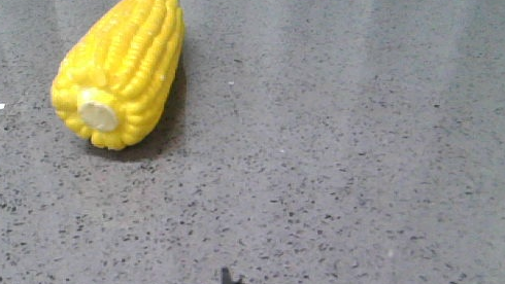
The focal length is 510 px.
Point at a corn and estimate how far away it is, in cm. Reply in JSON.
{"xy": [122, 65], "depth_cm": 22.5}
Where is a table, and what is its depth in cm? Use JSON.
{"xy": [382, 156], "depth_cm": 24.6}
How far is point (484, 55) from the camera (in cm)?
34.7
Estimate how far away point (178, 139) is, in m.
0.26
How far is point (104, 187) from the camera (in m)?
0.22
